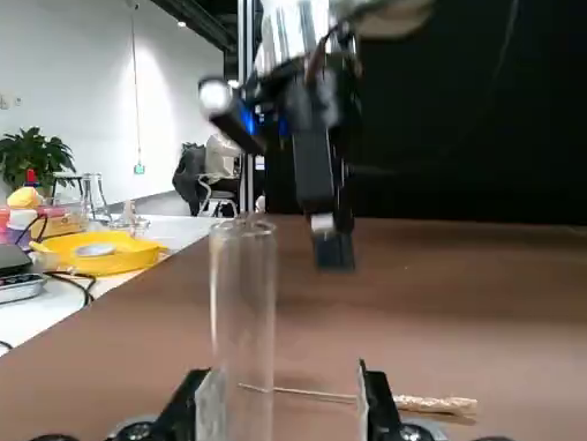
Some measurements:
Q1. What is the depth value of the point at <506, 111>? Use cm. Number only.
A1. 118.4

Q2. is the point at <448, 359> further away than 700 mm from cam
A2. No.

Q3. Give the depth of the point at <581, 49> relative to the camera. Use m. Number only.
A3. 1.123

